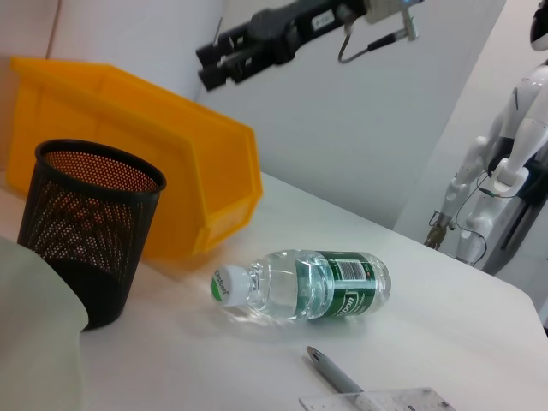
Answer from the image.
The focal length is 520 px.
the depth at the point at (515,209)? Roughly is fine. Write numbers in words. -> one hundred eighty-nine centimetres
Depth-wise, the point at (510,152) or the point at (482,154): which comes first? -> the point at (510,152)
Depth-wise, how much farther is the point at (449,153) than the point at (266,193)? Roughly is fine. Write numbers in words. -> one hundred seventy centimetres
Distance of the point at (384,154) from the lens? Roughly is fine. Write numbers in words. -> eighty-three centimetres
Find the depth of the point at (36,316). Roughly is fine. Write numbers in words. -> twenty-eight centimetres
